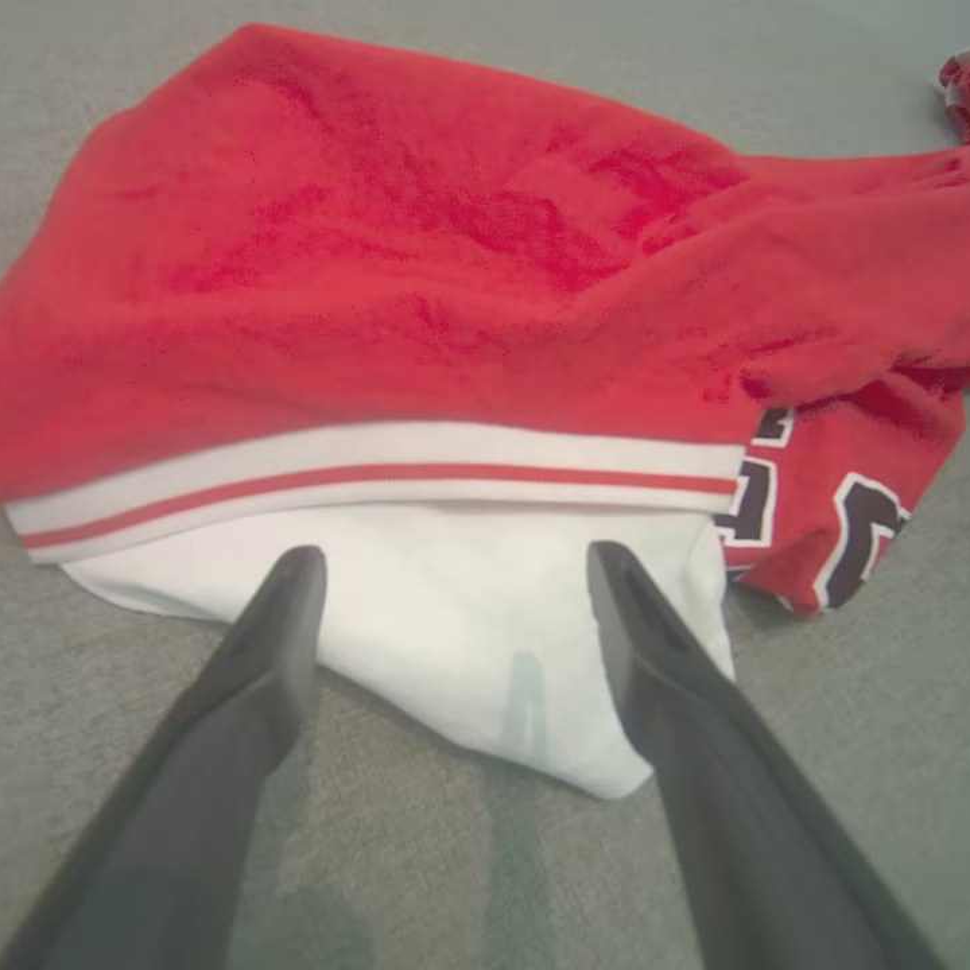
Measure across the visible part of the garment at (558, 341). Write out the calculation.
Actual size ≈ 16.3 cm
Edge pixels: (497, 753), (595, 97)
Apparent size = √((595 - 497)² + (753 - 97)²) = 663 px
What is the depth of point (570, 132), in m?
0.17
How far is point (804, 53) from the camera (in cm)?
39.8
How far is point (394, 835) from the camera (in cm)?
13.8
